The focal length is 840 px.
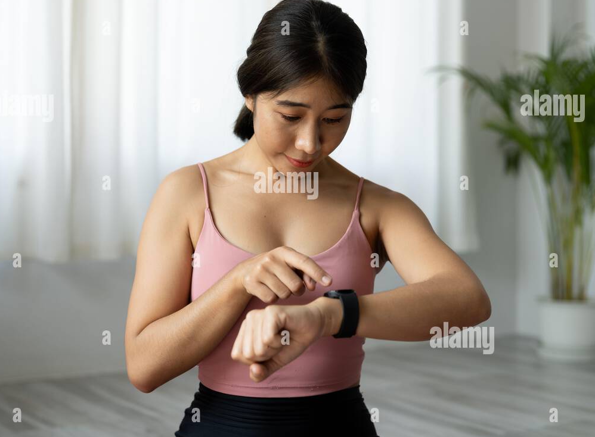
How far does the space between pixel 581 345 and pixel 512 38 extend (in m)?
1.96

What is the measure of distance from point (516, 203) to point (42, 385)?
3049 millimetres

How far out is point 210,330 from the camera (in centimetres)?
112

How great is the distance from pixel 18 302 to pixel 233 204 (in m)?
2.70

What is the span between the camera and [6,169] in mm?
3541

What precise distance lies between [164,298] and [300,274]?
25cm

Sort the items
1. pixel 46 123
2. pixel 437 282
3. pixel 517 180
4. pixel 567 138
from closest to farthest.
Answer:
pixel 437 282 → pixel 46 123 → pixel 567 138 → pixel 517 180

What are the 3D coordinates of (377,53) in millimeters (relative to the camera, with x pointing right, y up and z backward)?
(430, 892, -4542)

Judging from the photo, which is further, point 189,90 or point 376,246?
point 189,90

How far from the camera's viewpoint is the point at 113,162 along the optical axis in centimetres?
373

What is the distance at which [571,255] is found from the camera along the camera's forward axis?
4.35m

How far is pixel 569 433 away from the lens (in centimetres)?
303

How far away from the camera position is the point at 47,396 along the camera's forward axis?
3.45 meters

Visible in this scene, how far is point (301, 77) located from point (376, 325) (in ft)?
1.18

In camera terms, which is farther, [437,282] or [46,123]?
[46,123]

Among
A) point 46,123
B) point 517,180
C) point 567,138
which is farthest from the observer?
point 517,180

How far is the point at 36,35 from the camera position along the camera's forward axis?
3493 millimetres

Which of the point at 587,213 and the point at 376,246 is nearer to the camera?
the point at 376,246

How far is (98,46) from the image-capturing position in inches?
145

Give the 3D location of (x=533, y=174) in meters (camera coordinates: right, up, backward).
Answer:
(1.42, 0.27, -5.09)

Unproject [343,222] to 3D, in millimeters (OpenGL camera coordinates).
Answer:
(70, -6, -1274)

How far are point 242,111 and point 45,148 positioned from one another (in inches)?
92.3

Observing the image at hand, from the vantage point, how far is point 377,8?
4.51 m
